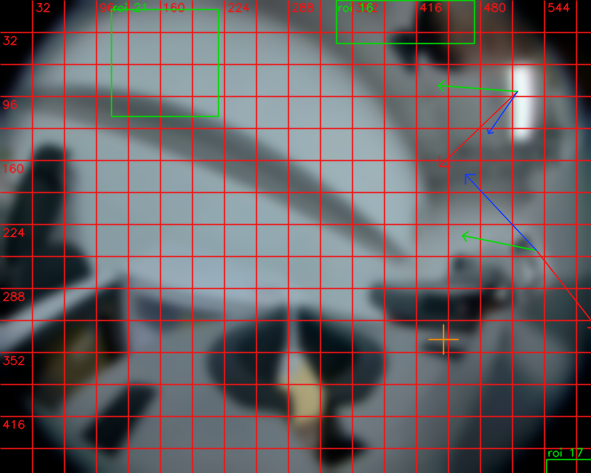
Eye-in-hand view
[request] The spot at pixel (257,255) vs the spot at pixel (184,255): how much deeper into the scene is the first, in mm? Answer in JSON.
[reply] {"answer_mm": 386}
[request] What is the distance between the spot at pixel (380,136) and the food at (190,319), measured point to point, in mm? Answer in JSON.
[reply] {"answer_mm": 1757}
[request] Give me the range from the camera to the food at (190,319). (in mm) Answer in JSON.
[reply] {"answer_mm": 312}
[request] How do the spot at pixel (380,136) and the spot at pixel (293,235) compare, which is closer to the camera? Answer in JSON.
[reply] {"answer": "spot at pixel (293,235)"}
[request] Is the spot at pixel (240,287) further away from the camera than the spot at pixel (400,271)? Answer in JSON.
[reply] {"answer": false}
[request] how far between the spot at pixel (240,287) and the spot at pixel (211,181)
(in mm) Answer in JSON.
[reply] {"answer_mm": 557}
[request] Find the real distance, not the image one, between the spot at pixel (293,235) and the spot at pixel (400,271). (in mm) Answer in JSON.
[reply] {"answer_mm": 1936}
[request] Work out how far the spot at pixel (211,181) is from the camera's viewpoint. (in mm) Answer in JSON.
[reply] {"answer_mm": 592}
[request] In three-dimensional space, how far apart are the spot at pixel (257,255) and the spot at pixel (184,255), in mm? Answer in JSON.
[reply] {"answer_mm": 412}
